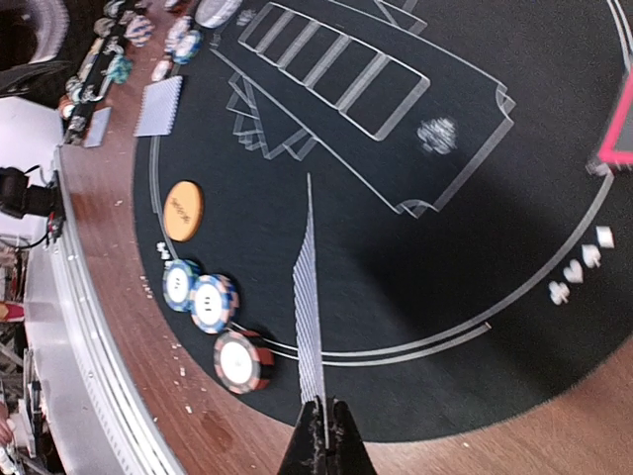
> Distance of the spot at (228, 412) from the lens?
Roughly 214 millimetres.
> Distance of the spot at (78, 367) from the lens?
Roughly 389 millimetres.
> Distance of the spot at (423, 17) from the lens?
Roughly 166 millimetres.
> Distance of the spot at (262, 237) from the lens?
Roughly 210 millimetres.
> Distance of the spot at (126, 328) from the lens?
Roughly 308 millimetres.
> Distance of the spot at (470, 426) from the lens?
Roughly 130 millimetres.
